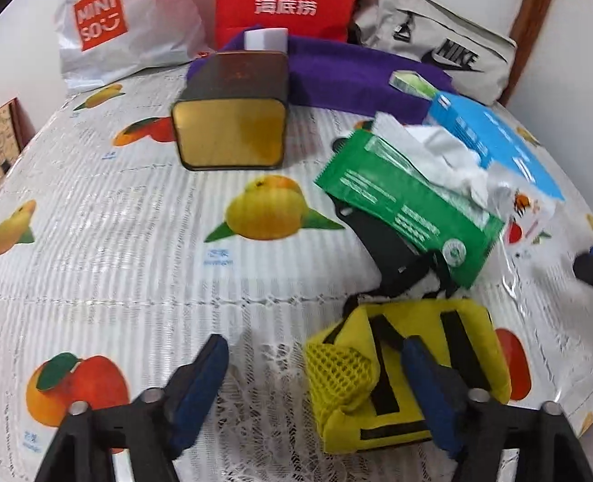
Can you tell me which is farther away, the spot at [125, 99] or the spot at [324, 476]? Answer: the spot at [125, 99]
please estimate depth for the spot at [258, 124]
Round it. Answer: 0.18 m
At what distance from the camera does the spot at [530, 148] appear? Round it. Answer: 0.35 m
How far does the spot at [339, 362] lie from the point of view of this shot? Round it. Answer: 0.11 m
